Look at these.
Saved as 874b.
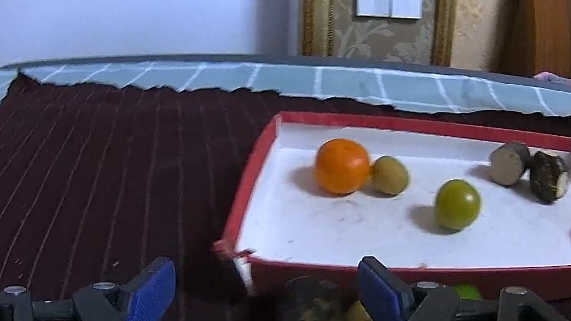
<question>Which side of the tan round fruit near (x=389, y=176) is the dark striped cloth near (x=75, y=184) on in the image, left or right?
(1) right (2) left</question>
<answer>2</answer>
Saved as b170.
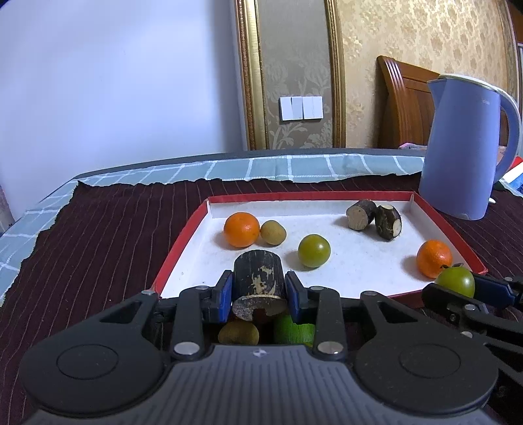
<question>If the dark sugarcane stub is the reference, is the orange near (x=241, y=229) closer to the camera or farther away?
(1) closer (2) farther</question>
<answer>2</answer>
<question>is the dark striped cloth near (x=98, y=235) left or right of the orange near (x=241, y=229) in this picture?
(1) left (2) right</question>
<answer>1</answer>
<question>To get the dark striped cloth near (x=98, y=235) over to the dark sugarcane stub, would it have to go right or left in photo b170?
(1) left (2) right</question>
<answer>2</answer>
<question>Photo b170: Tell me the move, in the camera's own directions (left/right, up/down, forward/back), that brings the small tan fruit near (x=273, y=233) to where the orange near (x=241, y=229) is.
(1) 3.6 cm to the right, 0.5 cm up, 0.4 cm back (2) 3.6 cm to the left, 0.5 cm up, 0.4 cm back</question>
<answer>2</answer>
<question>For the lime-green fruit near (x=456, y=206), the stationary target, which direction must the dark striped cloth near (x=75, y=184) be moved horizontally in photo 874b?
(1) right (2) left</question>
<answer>1</answer>
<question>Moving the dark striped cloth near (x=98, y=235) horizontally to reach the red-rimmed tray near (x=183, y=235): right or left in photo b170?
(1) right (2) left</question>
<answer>1</answer>
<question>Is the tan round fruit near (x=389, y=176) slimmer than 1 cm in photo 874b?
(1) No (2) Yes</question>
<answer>1</answer>
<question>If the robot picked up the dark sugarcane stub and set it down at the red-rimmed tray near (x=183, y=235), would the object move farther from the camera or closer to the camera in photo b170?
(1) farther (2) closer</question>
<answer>1</answer>
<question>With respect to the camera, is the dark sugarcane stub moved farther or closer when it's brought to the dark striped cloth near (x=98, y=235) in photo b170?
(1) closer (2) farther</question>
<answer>2</answer>
